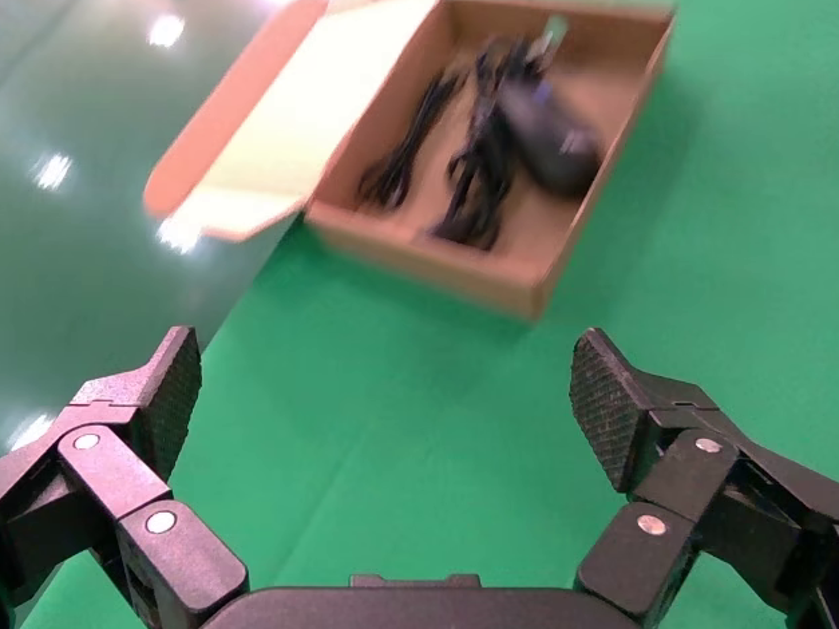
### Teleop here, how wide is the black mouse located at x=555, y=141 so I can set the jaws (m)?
0.043

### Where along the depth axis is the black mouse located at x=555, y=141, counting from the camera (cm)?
39.4

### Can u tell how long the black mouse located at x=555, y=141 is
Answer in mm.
98

